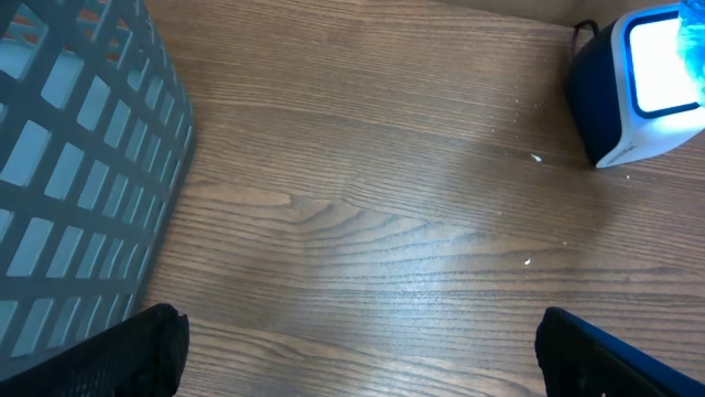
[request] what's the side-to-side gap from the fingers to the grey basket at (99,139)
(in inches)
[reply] 5.2 inches to the left.
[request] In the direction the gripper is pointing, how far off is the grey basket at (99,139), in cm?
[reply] Something like 11.0 centimetres.
